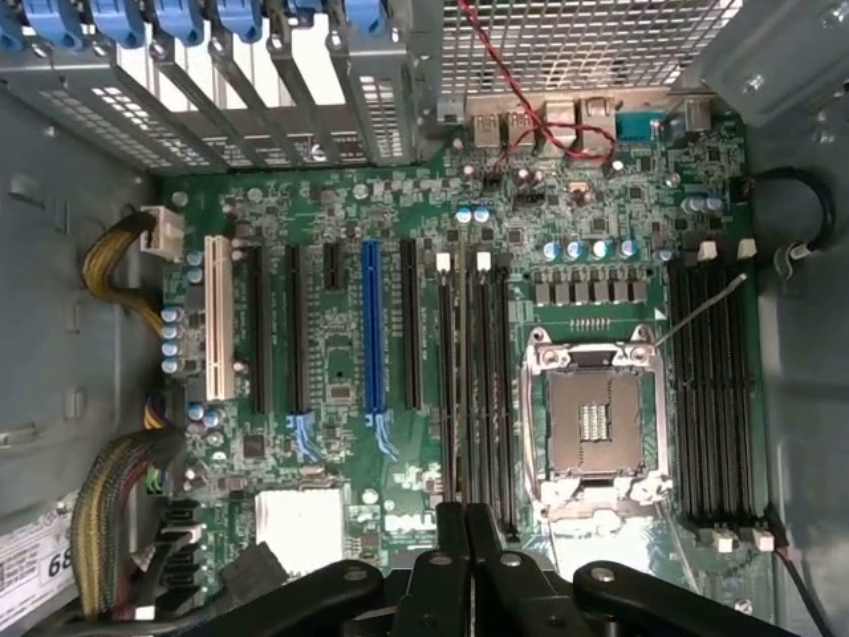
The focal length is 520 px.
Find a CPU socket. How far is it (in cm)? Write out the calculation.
Location: (596, 418)
Opposite edges: (589, 343), (598, 508)
Size in the image = sqrt((598 - 589)**2 + (508 - 343)**2) = 165 px
True size ~ 8.6 cm
Depth = focal length * true size / size in the image = 520 * 8.6 / 165 = 27.1 cm
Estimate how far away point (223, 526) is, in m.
0.281
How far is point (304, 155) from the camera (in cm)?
27.1
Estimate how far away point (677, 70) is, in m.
0.237
